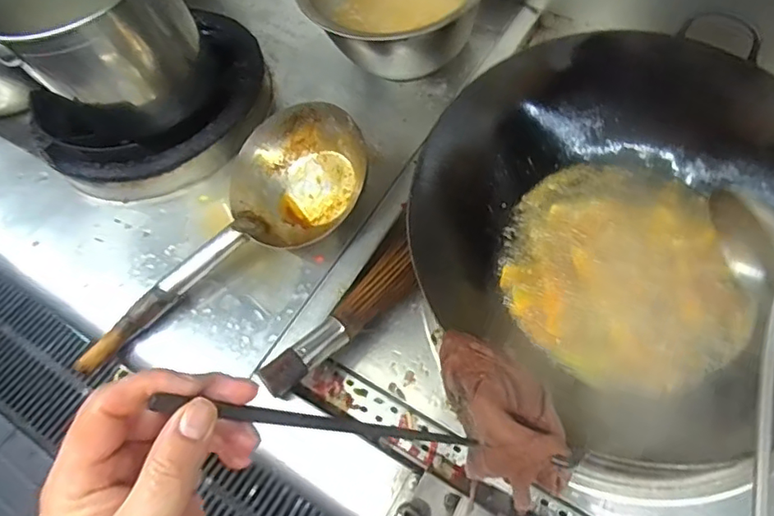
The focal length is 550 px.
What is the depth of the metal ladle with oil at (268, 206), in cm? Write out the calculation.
Edges: (301, 102), (93, 371)
True size: about 44.0 cm
Size in the image = sqrt((301 - 93)^2 + (371 - 102)^2) = 340 px
Distance from the camera = focal length * true size / size in the image = 550 * 44.0 / 340 = 71.2 cm
